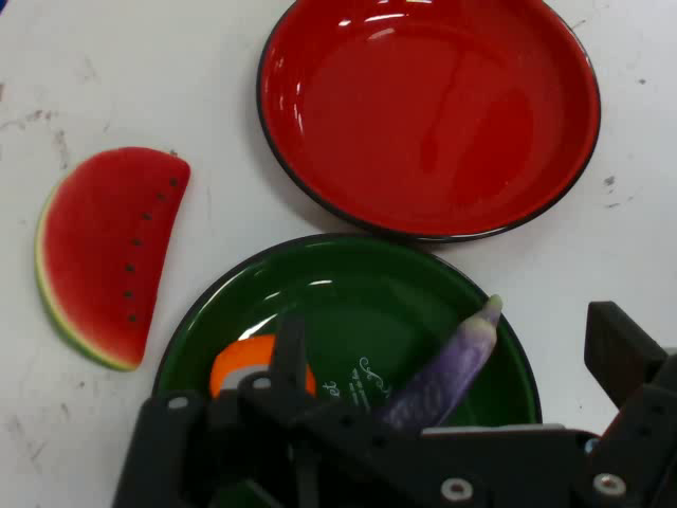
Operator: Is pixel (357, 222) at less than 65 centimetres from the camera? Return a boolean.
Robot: true
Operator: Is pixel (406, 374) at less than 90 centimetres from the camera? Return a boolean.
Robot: true
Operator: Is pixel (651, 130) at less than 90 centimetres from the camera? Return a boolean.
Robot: true
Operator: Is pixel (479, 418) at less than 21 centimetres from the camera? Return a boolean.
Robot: false
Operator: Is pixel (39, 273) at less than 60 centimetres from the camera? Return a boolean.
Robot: true
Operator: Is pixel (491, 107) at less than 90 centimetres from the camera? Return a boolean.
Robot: true
